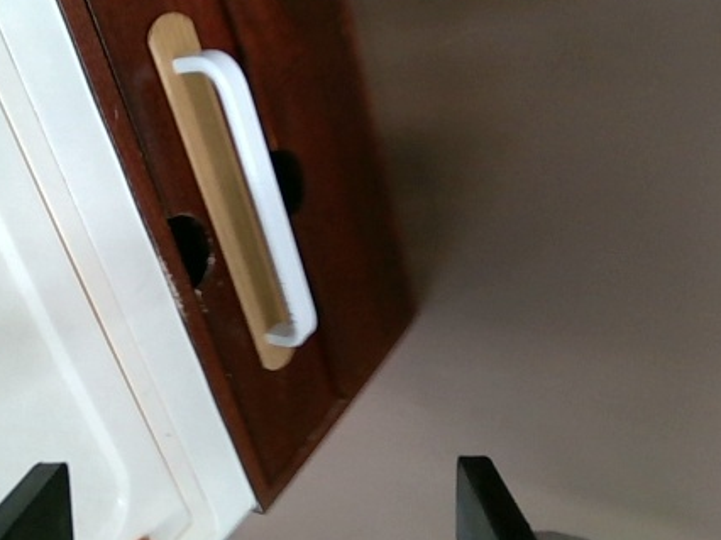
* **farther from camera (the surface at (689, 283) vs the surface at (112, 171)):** surface at (689, 283)
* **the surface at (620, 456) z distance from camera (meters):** 0.519
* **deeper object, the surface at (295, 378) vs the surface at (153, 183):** surface at (295, 378)
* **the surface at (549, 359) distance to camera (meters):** 0.502
